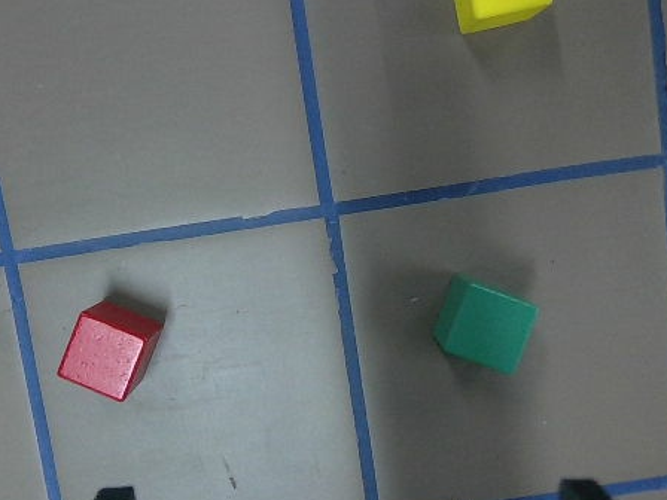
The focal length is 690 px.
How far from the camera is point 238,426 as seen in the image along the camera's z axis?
0.519 meters

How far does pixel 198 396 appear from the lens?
0.516m

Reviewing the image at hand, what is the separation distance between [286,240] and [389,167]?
3.58 inches

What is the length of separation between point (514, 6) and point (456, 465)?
32.6 centimetres

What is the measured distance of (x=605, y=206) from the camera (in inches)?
19.96

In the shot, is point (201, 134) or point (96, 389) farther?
point (201, 134)

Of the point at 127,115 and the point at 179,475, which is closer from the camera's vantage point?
the point at 127,115

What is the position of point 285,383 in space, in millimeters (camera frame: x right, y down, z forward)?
(-36, 100, 516)

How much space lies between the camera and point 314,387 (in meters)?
0.517

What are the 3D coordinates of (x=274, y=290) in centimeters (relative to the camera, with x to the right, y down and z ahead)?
(-4.4, 3.0, 50.8)

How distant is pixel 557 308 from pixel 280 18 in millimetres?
289

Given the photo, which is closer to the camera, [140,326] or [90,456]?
[140,326]

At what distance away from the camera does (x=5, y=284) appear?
50.2 cm

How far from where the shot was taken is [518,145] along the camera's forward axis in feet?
1.642

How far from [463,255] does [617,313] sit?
119 millimetres

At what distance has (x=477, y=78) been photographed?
494mm

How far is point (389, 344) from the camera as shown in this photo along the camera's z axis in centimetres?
51.4

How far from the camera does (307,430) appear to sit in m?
0.520

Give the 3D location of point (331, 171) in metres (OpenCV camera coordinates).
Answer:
(-0.002, -0.056, 0.499)

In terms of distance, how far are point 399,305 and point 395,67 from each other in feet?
0.561

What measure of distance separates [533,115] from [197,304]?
27.8cm
